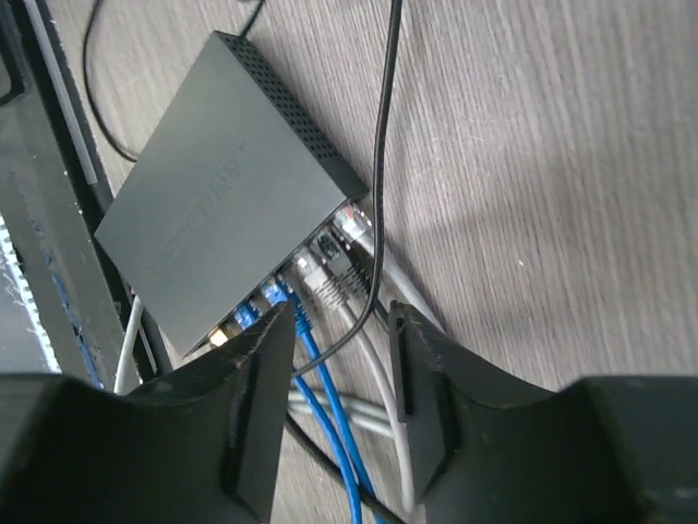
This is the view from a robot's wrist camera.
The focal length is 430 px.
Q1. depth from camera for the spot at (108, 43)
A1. It's 0.256 m away.

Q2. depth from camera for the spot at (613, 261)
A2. It's 0.166 m away.

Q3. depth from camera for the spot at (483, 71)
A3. It's 0.170 m away.

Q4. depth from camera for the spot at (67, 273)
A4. It's 0.338 m away.

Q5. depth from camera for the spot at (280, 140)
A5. It's 0.192 m away.

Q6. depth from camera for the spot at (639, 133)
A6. It's 0.152 m away.

